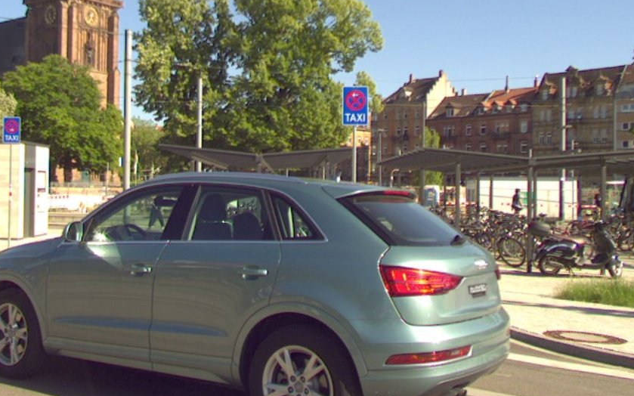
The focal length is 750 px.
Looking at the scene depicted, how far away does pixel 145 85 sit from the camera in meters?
59.1

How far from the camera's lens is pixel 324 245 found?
4.44 m

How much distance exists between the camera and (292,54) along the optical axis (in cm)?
6336

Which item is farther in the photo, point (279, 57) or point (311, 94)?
point (279, 57)

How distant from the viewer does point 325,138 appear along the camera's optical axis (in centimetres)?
5857

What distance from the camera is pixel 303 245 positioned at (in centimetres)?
450

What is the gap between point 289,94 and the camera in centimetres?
6391

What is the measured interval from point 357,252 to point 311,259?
26 cm

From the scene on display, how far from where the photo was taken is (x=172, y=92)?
60418 mm

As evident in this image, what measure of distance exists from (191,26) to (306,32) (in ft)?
32.5

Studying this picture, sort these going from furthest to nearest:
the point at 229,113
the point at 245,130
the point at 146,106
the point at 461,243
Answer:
the point at 229,113, the point at 146,106, the point at 245,130, the point at 461,243

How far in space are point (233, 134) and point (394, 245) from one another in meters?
54.3

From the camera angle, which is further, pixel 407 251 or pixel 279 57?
pixel 279 57

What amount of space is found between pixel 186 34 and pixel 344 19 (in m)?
13.7

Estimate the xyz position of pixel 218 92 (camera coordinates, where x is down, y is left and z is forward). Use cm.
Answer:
(-860, 832, 6262)

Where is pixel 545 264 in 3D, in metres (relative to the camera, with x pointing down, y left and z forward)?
(0.34, -1.18, 4.22)

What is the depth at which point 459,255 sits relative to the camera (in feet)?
13.3

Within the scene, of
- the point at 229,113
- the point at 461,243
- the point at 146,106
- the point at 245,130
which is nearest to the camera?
the point at 461,243

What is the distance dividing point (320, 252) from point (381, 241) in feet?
1.11

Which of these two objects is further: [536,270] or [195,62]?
[195,62]

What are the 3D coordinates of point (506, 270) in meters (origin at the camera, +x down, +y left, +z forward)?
(0.35, -0.93, 3.98)

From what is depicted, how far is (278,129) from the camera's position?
188 feet

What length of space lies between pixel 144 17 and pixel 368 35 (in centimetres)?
1869
